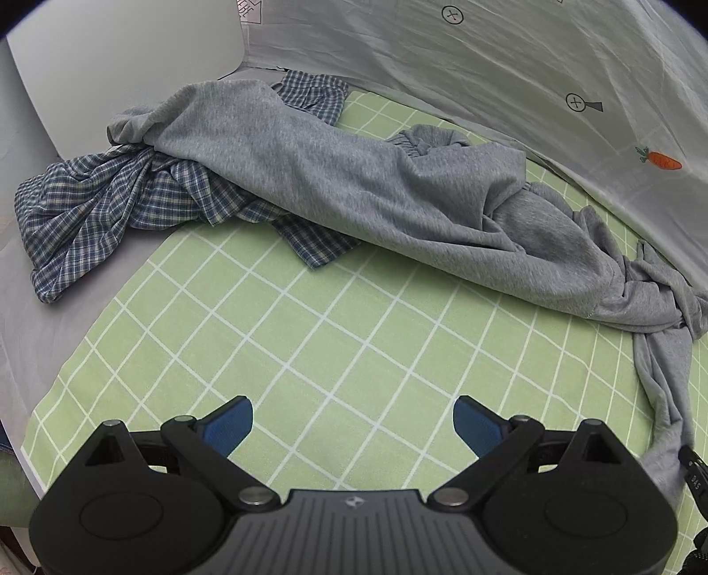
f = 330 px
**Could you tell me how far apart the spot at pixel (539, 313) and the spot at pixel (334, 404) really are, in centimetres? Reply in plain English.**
A string stretched from the spot at pixel (539, 313) to the spot at pixel (334, 404) would measure 20.2 cm.

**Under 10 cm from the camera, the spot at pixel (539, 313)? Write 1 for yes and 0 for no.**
0

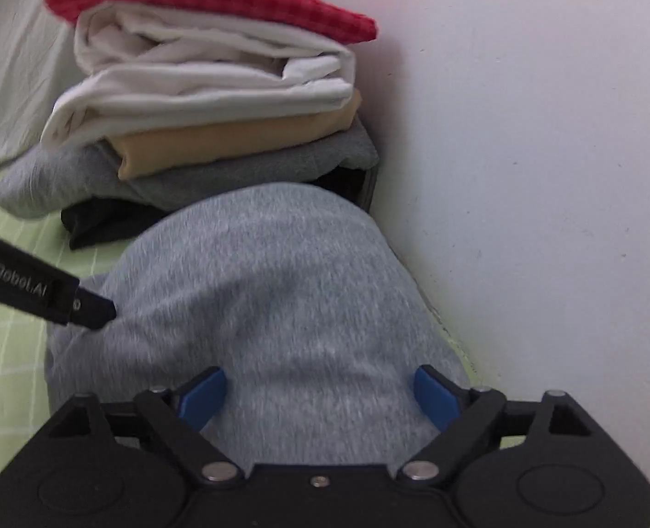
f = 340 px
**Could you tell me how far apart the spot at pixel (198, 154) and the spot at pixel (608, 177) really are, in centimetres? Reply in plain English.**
A string stretched from the spot at pixel (198, 154) to the spot at pixel (608, 177) would measure 25.5 cm.

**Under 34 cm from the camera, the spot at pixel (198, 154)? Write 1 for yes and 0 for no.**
1

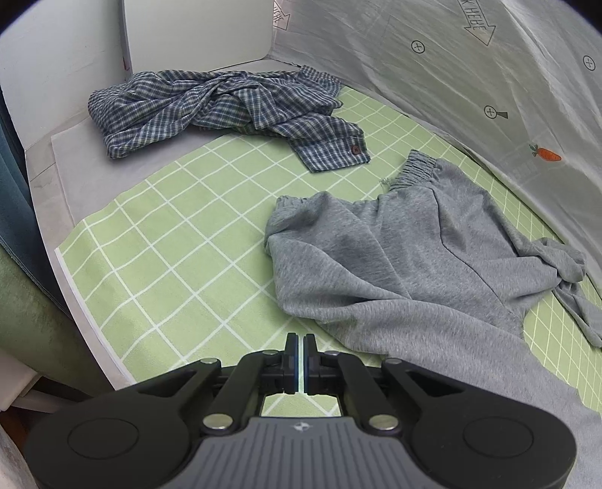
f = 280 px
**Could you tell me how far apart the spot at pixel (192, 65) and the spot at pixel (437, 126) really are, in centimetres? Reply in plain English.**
A string stretched from the spot at pixel (192, 65) to the spot at pixel (437, 126) would measure 54.5 cm.

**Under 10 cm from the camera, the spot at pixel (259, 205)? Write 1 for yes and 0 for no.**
0

